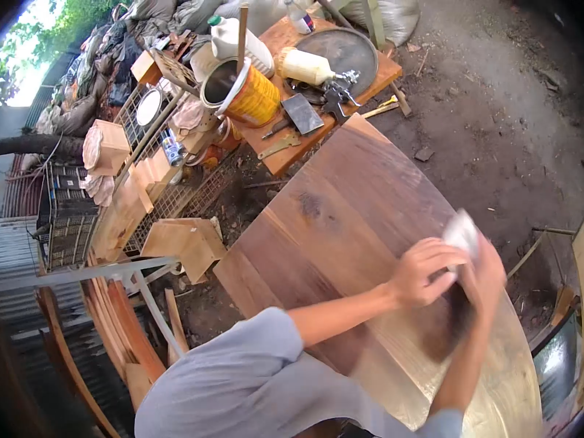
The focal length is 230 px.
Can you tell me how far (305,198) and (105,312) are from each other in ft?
7.971

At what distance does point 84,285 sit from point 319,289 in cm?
277.6

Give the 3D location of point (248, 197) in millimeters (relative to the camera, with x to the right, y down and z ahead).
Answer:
(-317, -161, 1624)

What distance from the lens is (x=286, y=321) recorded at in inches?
12.37

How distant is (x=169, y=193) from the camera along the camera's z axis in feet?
4.839

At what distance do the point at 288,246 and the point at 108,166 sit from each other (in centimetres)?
87.5

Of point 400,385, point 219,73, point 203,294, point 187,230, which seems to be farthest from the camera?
point 203,294

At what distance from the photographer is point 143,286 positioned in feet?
4.926

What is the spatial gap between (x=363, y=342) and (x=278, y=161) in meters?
0.538

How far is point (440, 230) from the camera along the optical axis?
1.187ft

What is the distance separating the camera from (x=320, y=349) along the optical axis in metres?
0.465

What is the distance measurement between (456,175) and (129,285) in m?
2.596

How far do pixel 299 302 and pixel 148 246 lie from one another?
1.505 meters

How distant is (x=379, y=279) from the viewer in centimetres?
41.3

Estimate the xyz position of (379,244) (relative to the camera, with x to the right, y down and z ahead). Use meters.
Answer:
(0.172, 0.049, 0.413)

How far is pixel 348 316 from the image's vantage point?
1.083ft

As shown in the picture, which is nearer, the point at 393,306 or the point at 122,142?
the point at 393,306

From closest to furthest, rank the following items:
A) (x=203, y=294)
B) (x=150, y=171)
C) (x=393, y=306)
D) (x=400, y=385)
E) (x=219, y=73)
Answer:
(x=393, y=306), (x=400, y=385), (x=219, y=73), (x=150, y=171), (x=203, y=294)

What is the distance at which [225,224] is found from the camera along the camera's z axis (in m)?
1.719

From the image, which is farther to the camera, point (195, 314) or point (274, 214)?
point (195, 314)

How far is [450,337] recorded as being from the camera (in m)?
0.332

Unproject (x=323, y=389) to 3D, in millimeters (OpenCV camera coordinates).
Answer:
(48, 257, 264)

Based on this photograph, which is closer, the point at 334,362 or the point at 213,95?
the point at 334,362
